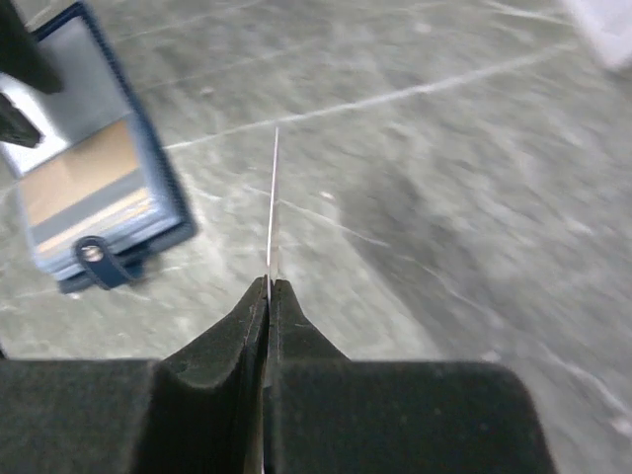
How far off is the point at (x=389, y=265) from the point at (x=597, y=395) in inches? Format: JSON Answer: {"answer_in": 5.1}
Please tell me the depth of the point at (x=457, y=448) as seen from the camera. (in inches) Format: JSON Answer: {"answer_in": 1.2}
Let me know the depth of the point at (x=389, y=265). (in inches) Format: JSON Answer: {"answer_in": 9.9}
Need depth of the point at (x=597, y=395) from the camera. (in inches) Format: JSON Answer: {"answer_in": 9.4}
Depth to the point at (x=288, y=20), please. (in inches) Format: JSON Answer: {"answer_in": 10.0}
Range to the point at (x=391, y=243) in inches? Format: JSON Answer: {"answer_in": 9.8}
From where this photo was taken, how far away is the point at (x=325, y=329) in inches? Format: JSON Answer: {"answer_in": 10.1}
